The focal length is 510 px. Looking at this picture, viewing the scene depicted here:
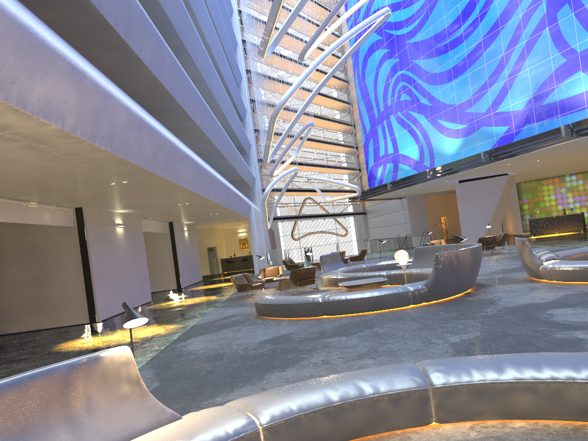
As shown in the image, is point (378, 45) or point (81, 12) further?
point (378, 45)

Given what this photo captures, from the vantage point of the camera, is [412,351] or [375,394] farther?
[412,351]

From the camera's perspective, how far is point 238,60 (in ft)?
126

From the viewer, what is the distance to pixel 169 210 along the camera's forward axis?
65.1 ft

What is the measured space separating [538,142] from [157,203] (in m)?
16.6

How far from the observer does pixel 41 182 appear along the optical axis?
1033cm

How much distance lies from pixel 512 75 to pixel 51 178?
72.2ft

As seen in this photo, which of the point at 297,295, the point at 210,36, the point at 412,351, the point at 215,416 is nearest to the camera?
the point at 215,416

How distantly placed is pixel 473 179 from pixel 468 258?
23.5 metres

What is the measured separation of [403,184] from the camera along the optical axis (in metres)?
33.7

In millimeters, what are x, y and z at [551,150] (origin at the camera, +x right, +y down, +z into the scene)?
(11778, -4012, 23274)

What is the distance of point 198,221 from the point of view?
28.5 metres

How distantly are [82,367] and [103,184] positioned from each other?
8.83 m

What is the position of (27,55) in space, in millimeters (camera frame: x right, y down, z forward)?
(-2890, -1977, 5513)

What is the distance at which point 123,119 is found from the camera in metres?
8.50

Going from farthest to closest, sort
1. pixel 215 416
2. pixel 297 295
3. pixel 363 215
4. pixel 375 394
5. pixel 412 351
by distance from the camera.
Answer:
pixel 363 215, pixel 297 295, pixel 412 351, pixel 375 394, pixel 215 416

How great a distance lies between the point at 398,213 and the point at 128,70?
37.4 meters

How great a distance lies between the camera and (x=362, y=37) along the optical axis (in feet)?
86.0

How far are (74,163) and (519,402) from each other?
7.95 meters

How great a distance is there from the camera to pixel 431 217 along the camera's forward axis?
45.8 m

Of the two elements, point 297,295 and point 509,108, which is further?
point 509,108

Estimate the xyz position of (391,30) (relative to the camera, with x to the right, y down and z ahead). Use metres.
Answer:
(6.60, -14.05, 34.51)

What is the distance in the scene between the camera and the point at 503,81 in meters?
25.1
